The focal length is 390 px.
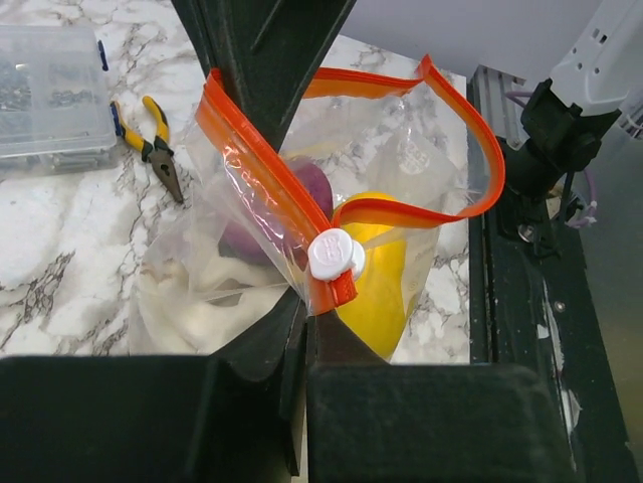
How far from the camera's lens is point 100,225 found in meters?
0.366

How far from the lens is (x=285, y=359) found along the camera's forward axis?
0.079 metres

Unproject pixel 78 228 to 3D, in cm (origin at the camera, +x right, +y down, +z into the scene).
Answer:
(-22.6, -1.6, 35.9)

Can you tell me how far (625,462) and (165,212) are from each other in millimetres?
479

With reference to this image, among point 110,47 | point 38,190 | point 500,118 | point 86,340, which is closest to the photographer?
point 86,340

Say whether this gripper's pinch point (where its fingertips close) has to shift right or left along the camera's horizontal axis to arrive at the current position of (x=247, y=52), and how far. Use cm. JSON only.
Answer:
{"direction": "left", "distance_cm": 1.9}

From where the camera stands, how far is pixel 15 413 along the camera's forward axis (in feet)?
0.101

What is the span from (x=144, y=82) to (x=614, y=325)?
631mm

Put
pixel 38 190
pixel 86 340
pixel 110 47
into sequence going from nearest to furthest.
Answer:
pixel 86 340
pixel 38 190
pixel 110 47

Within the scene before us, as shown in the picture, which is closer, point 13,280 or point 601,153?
point 13,280

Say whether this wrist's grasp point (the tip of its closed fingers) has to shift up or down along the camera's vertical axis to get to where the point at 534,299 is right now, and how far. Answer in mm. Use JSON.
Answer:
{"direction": "down", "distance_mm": 40}

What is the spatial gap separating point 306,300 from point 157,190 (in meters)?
0.340

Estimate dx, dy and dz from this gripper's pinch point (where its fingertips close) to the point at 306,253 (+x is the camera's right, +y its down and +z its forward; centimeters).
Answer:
(0.1, -1.7, -3.5)

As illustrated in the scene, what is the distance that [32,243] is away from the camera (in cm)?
34.1

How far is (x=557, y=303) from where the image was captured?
43.1 centimetres

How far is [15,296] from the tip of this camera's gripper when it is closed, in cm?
29.2

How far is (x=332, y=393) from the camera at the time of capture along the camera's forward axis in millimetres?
32

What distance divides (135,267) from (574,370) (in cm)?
43.2

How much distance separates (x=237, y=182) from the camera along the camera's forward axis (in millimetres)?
123

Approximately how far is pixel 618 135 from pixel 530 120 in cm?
37.0

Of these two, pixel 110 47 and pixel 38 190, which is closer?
pixel 38 190

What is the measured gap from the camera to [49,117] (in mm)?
381

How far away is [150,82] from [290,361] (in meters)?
0.530

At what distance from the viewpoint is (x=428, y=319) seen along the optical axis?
0.386 meters

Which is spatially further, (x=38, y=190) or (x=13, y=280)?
(x=38, y=190)

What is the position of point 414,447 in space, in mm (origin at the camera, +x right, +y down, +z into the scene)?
(7, 15, 29)

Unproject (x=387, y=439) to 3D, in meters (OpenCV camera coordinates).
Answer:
(0.005, 0.015, 0.030)
